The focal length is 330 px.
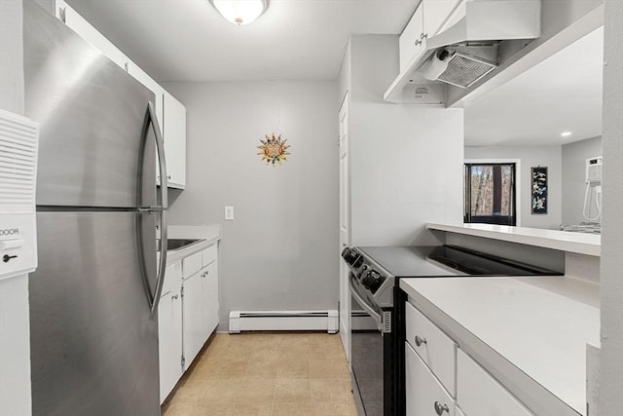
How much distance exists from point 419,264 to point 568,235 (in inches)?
23.5

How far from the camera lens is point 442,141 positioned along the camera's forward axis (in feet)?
7.41

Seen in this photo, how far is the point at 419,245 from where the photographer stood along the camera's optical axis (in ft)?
7.54

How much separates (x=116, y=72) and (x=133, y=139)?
0.22 meters

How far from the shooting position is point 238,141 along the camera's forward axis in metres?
3.11

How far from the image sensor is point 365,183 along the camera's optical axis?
2.26 metres

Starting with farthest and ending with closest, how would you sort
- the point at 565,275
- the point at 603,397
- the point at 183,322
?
the point at 183,322 → the point at 565,275 → the point at 603,397

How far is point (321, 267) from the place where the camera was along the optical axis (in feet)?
10.2

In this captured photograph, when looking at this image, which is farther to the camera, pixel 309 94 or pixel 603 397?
pixel 309 94

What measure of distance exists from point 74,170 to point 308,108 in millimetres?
2468

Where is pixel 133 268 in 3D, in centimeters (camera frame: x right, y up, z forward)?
(-62, -21, 114)

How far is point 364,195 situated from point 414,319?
3.94 ft

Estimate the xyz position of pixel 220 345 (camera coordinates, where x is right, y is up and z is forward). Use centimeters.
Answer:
(-78, -118, 283)

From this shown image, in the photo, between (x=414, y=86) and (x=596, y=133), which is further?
(x=596, y=133)

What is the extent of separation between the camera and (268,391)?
2.13 meters

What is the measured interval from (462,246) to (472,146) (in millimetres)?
2373

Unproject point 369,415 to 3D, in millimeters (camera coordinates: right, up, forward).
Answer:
(269, -963, 1527)

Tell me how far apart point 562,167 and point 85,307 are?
473 cm

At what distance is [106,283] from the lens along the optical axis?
0.98 metres

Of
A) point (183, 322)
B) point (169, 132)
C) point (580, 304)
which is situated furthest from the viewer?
point (169, 132)

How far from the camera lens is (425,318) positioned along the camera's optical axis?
1064 mm

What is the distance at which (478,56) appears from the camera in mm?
1478

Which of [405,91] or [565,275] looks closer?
[565,275]
